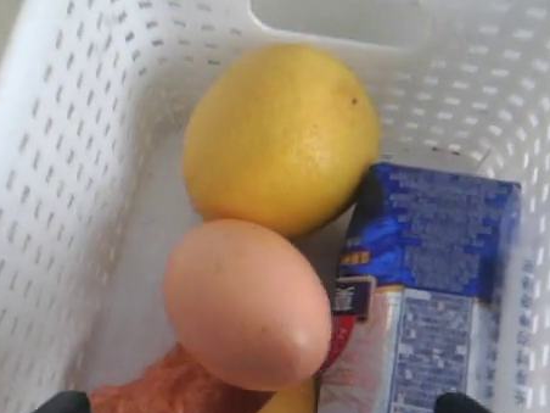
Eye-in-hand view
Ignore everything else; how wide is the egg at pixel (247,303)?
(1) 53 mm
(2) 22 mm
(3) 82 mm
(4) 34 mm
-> 1
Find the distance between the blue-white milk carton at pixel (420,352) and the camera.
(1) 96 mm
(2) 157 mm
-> 2
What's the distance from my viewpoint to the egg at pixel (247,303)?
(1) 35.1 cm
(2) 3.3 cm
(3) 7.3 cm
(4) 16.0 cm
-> 4
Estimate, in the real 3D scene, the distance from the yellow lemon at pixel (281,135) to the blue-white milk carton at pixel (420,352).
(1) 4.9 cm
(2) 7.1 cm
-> 2
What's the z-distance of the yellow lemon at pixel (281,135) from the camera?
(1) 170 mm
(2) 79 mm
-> 1
